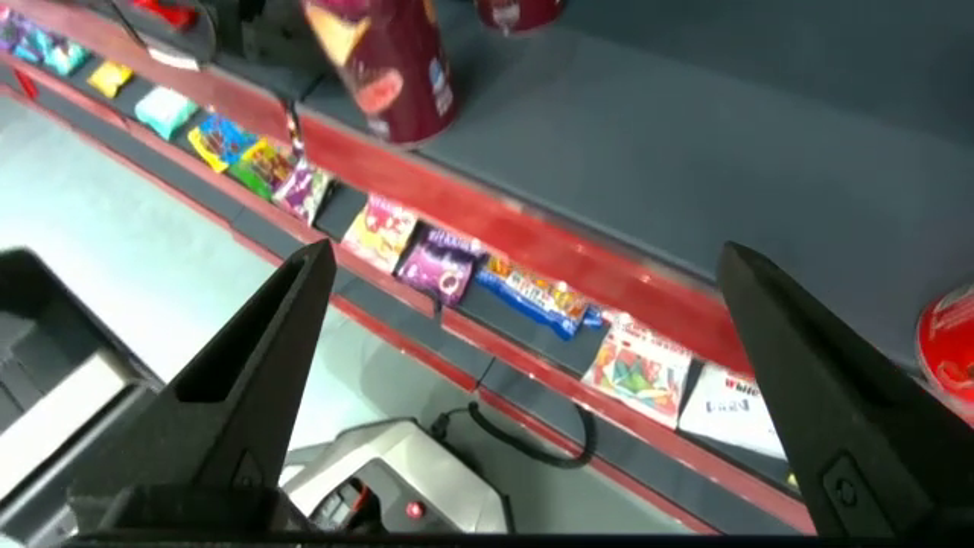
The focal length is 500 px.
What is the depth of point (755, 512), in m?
0.89
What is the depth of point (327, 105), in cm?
36.2
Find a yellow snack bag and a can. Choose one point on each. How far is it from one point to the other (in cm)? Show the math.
Yellow snack bag: at (110, 76), depth ≈ 107.7 cm
Can: at (376, 35), depth ≈ 24.6 cm
Offset in the image plane ≈ 82.0 cm
Depth offset = 107.7 - 24.6 = 83.1 cm
Distance = √(offset in the image plane² + depth offset²) = √(82.0² + 83.1²) = 116.7 cm
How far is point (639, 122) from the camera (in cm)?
30.9
